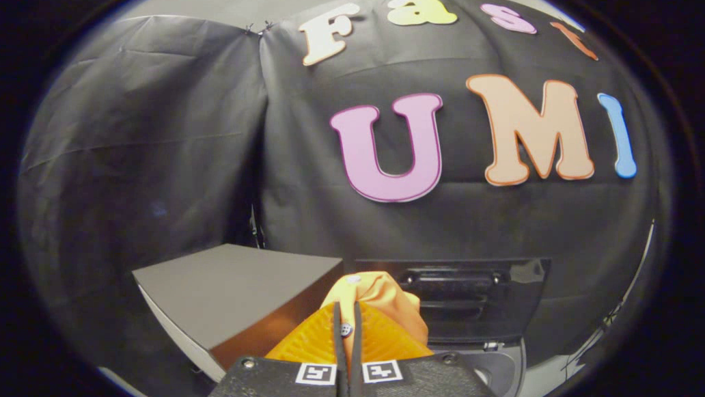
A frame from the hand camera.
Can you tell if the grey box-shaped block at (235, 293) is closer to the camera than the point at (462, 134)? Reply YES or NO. YES
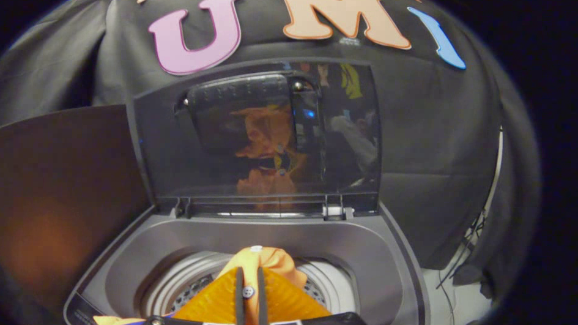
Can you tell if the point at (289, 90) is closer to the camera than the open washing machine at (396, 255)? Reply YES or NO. NO
